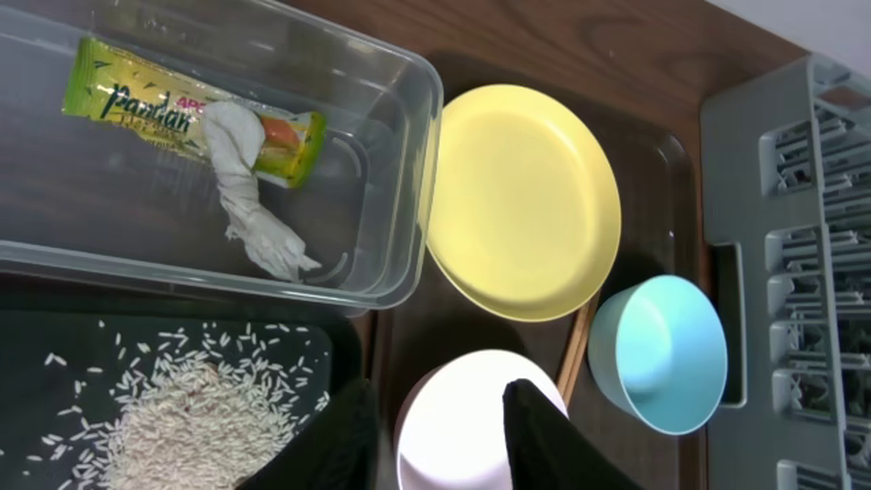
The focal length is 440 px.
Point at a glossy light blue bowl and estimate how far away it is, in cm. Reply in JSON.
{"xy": [658, 340], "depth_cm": 38.9}
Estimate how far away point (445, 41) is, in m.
0.362
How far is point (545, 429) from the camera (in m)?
0.069
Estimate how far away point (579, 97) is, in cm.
40.5
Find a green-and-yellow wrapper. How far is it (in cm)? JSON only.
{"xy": [131, 94], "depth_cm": 24.8}
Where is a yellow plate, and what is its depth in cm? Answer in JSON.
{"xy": [524, 222], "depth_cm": 35.8}
